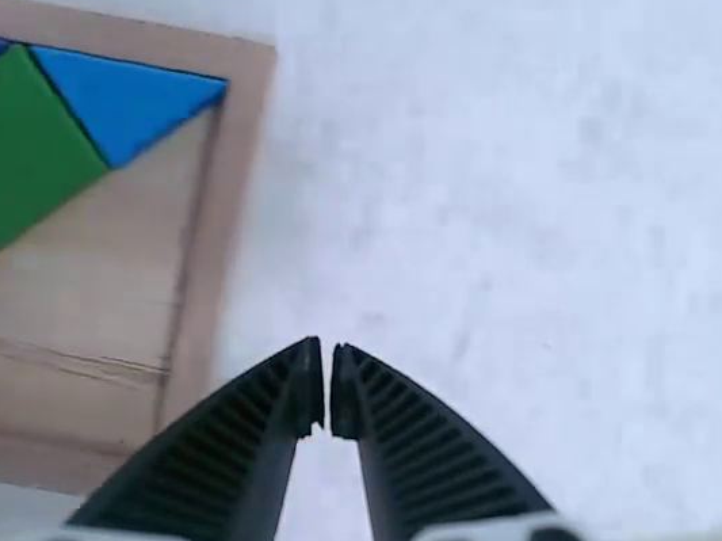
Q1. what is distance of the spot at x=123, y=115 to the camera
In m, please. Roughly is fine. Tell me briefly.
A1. Along the camera's viewing axis, the spot at x=123, y=115 is 0.15 meters out.

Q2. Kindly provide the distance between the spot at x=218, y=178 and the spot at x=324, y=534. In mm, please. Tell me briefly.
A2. The 3D distance between the spot at x=218, y=178 and the spot at x=324, y=534 comes to 101 millimeters.

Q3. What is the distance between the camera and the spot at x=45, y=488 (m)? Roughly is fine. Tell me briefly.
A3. Looking through the camera, the spot at x=45, y=488 is about 0.17 meters away.

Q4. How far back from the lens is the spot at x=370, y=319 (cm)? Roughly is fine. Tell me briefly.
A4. The spot at x=370, y=319 appears at a camera distance of 16 centimeters.

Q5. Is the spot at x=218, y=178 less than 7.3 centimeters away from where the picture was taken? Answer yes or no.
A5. no

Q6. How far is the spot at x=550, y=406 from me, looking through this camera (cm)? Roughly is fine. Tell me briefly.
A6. In camera coordinates, the spot at x=550, y=406 has a depth of 16 centimeters.

